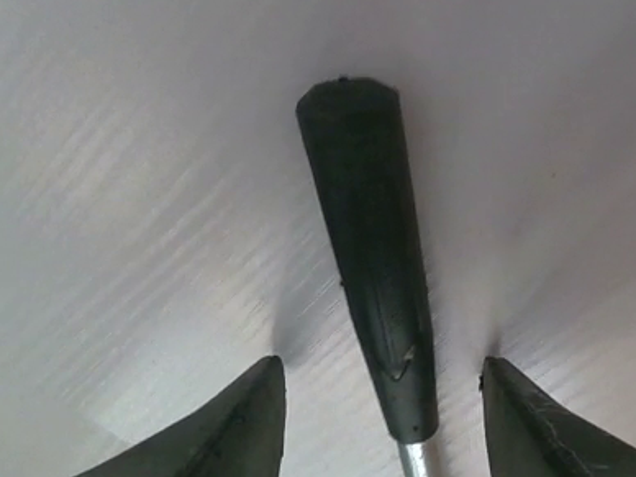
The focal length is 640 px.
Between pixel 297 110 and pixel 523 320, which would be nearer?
pixel 297 110

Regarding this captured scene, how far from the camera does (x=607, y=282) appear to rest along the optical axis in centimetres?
13.1

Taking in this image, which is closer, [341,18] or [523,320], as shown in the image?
[341,18]

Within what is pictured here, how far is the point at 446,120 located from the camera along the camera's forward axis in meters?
0.120

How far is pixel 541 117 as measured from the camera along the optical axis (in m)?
0.117

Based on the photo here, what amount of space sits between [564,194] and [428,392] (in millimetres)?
51

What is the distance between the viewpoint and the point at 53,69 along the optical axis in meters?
0.127

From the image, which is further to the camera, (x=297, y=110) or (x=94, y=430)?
(x=94, y=430)

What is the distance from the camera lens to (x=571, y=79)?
11.3 centimetres

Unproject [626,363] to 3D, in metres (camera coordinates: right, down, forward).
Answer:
(0.072, 0.029, 0.140)

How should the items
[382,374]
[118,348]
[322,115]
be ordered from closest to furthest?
[322,115], [382,374], [118,348]

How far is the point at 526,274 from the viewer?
13.3 centimetres

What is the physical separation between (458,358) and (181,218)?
6.9 centimetres

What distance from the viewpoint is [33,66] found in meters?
0.127

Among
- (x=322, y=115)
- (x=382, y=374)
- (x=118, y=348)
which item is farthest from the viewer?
(x=118, y=348)

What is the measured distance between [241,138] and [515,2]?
56 millimetres

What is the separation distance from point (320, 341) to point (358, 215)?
0.043 meters

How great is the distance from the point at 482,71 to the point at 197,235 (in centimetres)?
6.7

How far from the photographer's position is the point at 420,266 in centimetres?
12.5

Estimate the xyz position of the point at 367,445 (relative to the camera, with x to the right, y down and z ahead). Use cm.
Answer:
(1.3, 5.4, 16.3)

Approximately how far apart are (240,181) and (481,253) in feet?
0.170

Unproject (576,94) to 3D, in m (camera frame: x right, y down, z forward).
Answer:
(0.047, -0.026, 0.114)

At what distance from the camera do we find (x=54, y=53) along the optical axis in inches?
4.95
